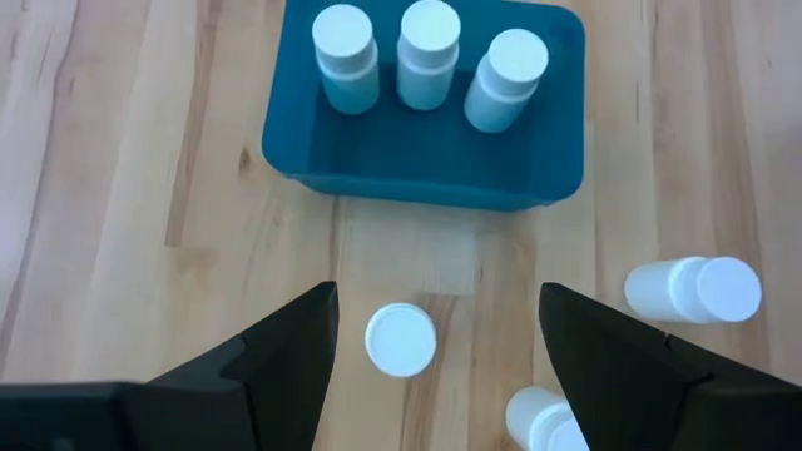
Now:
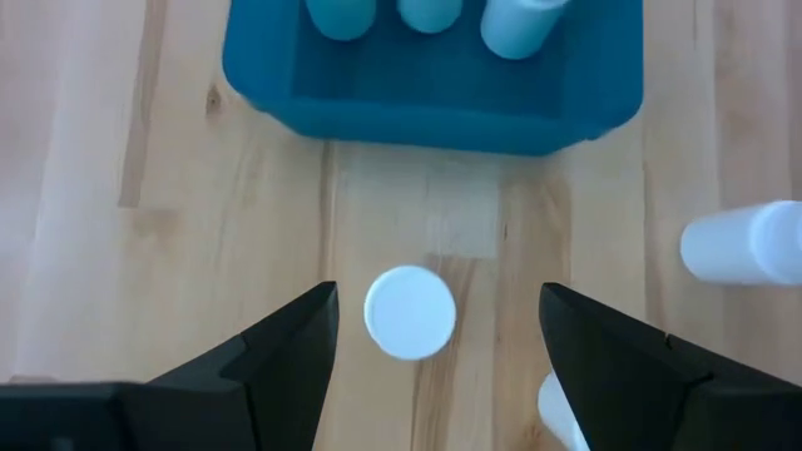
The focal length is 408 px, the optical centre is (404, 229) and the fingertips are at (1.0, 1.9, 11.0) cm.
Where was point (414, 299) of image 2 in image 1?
[405, 328]
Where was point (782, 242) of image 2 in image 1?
[692, 290]
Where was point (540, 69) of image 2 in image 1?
[509, 144]
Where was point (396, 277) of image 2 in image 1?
[391, 312]
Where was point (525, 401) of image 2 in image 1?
[495, 414]
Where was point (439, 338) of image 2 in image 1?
[424, 359]
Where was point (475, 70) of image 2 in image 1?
[458, 142]
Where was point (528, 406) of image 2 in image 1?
[497, 419]
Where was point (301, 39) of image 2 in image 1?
[318, 114]
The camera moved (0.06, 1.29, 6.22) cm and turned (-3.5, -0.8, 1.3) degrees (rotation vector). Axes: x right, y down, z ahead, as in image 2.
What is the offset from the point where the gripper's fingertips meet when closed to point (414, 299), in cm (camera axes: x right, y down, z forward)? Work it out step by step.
Match in image 1: (405, 328)
Lens distortion: small
With the camera's turn undone = (405, 328) rotated by (3.5, 0.8, -1.3) degrees = (413, 302)
Disparity in y = 302 − 299 = 3 px, too small to triangulate
Depth by eye ≈ 17.9 cm
Right of the camera = (x − centre x) × depth ÷ focal length = (414 − 404) × 17.9 ÷ 408 = 0.4 cm
Down from the camera = (y − centre y) × depth ÷ focal length = (299 − 229) × 17.9 ÷ 408 = 3.1 cm
From the fingertips = (right, down, depth) − fingertips = (0.4, 3.1, 17.9) − (1.0, 1.9, 11.0) = (-0.6, 1.2, 6.9) cm
Between the fingers? no
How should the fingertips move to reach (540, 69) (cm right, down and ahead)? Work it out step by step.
Match in image 1: (509, 144)
Lens distortion: small
With the camera's turn undone = (509, 144) rotated by (3.5, 0.8, -1.3) degrees = (514, 115)
Disparity in y = 115 − 69 = 46 px
Pixels from centre = 115 − 229 = -114 px
Depth = (focal length × move down − pixels from centre × move ahead) ÷ disparity = (408 × 1.29 − (-114) × 6.22) ÷ 46 = (526.32 − (-709.08)) ÷ 46 = 1235.4 ÷ 46 = 26.9 cm
Right of the camera = (x − centre x) × depth ÷ focal length = (540 − 404) × 26.9 ÷ 408 = 9.0 cm
Down from the camera = (y − centre y) × depth ÷ focal length = (69 − 229) × 26.9 ÷ 408 = -10.5 cm
From the fingertips = (right, down, depth) − fingertips = (9.0, -10.5, 26.9) − (1.0, 1.9, 11.0) = (8.0, -12.4, 15.9) cm
Between the fingers? no
